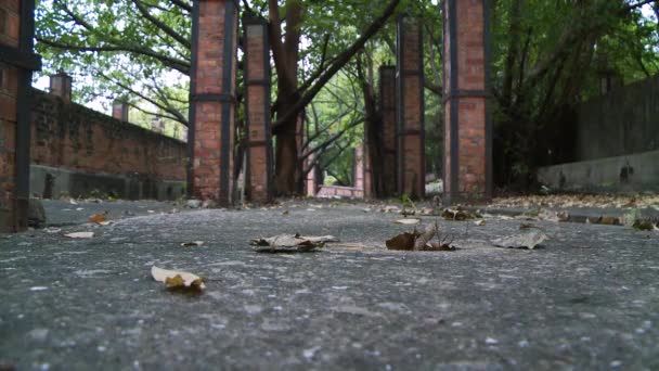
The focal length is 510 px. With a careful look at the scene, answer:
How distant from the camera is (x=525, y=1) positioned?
394 inches

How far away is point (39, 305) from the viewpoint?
1.03 meters

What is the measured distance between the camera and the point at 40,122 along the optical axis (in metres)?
12.1

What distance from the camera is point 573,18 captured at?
30.1 ft

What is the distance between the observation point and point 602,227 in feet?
11.3

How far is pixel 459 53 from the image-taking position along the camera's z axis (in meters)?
6.99

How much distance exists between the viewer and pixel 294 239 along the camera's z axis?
2.09 m

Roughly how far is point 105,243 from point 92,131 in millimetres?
13669

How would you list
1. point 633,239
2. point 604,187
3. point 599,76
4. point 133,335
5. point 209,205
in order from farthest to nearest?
point 599,76
point 604,187
point 209,205
point 633,239
point 133,335

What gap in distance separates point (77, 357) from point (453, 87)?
671cm

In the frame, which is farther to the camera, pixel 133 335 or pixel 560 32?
pixel 560 32

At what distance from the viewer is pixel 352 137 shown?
985 inches

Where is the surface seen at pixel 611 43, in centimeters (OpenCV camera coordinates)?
(635, -318, 1148)

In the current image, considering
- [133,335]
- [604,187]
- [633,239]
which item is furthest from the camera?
[604,187]

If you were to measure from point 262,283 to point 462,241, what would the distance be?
4.93ft

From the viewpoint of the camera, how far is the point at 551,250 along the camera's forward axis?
2.16 meters

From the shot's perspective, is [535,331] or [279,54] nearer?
[535,331]

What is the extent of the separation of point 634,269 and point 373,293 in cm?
97

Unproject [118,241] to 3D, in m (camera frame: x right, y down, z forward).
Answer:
(-0.98, 0.26, 2.36)

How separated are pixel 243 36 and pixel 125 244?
10097 mm

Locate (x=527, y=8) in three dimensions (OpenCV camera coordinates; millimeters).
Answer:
(3732, -3344, 9633)

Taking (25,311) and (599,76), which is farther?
(599,76)

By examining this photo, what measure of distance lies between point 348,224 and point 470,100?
3953 millimetres
